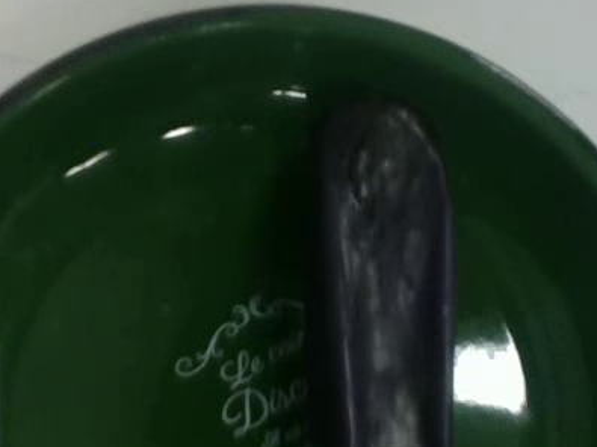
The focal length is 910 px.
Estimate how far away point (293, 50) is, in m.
0.261
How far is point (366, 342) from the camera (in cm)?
23.6
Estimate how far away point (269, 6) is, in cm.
25.9
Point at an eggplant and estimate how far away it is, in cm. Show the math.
Position in the image: (380, 428)
Opposite edges: (331, 388), (451, 388)
Size in the image = 451 - 331 = 120 px
Real size ≈ 3.1 cm
Distance = focal length * real size / size in the image = 910 * 3.1 / 120 = 23.5 cm
